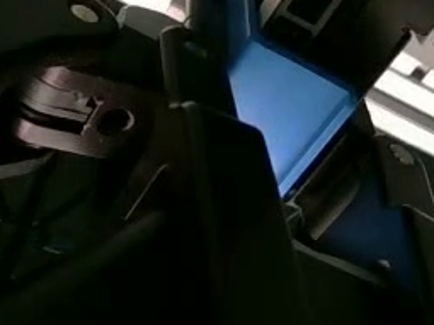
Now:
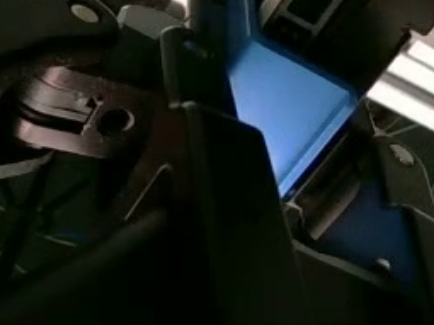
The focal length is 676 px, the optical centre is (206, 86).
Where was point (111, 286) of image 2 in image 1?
on the gripper
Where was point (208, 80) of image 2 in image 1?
on the gripper
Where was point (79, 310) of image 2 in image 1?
on the gripper
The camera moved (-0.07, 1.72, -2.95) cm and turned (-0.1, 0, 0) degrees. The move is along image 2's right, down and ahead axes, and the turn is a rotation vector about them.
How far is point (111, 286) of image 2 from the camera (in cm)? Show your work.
Same point in image 1: it moves with the camera, so can't triangulate
Depth by eye ≈ 7.3 cm
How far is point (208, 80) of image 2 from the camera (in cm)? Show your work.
Same point in image 1: it moves with the camera, so can't triangulate
Depth by eye ≈ 11.0 cm
